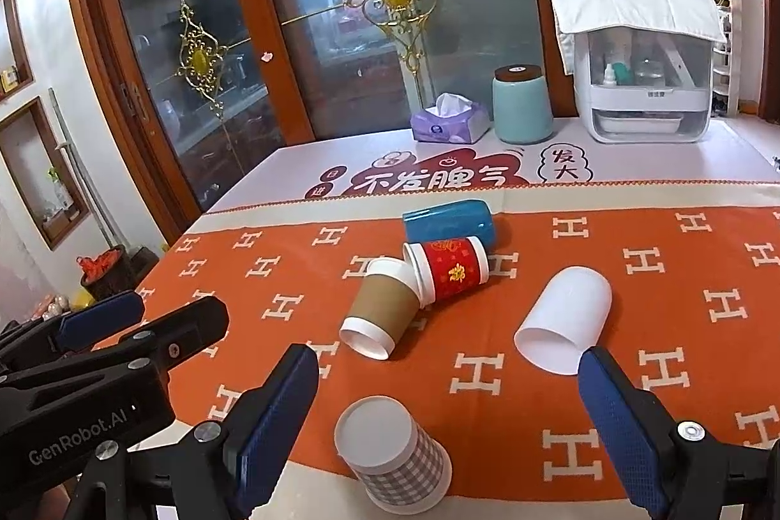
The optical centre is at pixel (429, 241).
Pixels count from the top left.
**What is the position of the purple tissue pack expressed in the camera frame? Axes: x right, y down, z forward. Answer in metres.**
(0.033, -0.241, 0.743)

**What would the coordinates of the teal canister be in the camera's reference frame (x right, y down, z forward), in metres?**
(0.133, -0.274, 0.664)

